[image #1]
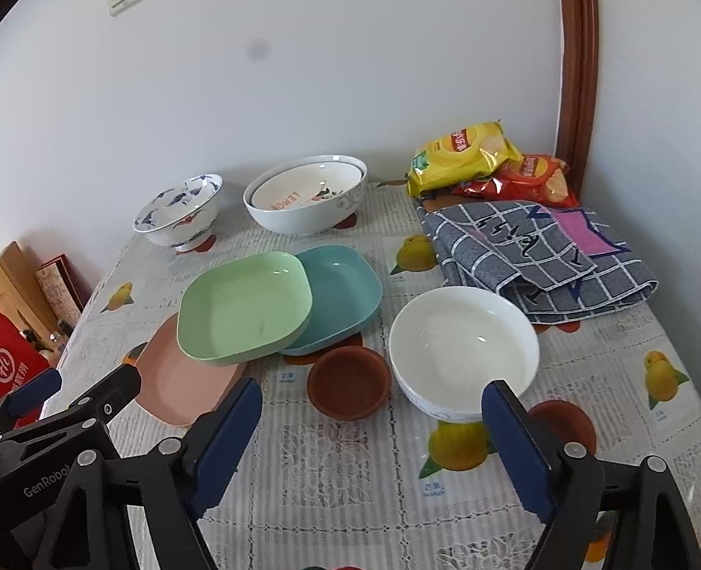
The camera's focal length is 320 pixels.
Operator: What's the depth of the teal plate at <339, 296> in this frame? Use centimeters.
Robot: 36.8
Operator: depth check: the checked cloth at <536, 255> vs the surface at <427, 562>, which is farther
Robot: checked cloth at <536, 255>
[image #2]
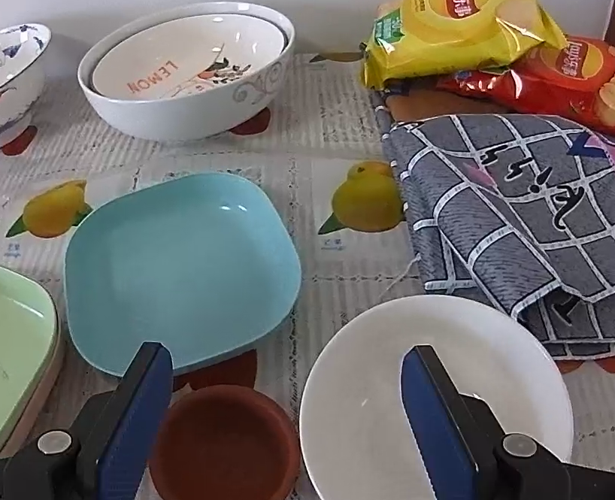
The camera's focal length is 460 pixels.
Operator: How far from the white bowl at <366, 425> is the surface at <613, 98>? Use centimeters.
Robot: 33.8
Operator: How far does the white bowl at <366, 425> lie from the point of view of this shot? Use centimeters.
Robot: 20.8
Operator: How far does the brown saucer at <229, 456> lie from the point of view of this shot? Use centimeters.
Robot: 21.1
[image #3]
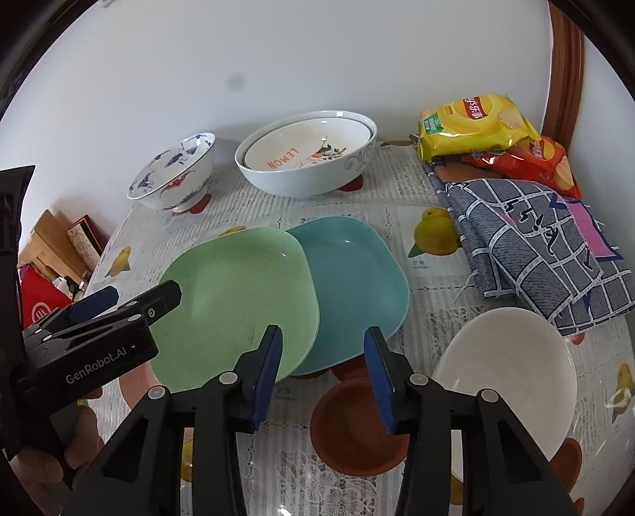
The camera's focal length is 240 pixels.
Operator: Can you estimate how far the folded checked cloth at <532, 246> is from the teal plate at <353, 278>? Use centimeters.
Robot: 16.8
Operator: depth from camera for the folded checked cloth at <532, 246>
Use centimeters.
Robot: 14.7
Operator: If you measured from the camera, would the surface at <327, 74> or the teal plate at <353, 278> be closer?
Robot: teal plate at <353, 278>
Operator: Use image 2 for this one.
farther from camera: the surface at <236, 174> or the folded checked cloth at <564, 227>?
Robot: surface at <236, 174>
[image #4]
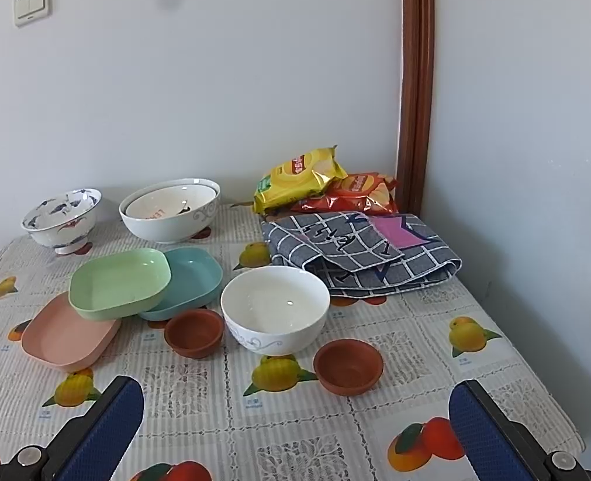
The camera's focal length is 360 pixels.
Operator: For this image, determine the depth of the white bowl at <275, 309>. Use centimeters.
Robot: 43.6
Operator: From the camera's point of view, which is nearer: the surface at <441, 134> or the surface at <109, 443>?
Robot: surface at <109, 443>
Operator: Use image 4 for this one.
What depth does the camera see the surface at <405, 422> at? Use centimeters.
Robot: 31.2
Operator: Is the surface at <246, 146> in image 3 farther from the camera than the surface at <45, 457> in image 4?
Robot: Yep
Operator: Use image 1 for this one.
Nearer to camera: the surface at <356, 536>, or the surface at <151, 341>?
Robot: surface at <356, 536>
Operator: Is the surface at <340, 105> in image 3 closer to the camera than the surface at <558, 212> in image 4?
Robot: Yep
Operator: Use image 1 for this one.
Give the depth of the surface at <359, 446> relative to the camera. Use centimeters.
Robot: 24.4
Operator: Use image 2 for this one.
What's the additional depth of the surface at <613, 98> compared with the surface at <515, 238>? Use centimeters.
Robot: 9.6
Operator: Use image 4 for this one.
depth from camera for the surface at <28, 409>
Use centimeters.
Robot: 30.2
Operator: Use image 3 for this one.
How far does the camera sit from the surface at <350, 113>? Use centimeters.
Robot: 32.1
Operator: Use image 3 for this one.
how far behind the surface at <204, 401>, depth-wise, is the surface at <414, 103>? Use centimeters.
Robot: 27.4
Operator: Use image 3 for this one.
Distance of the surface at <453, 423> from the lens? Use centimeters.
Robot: 6.2
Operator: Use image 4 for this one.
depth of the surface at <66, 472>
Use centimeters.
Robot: 5.6
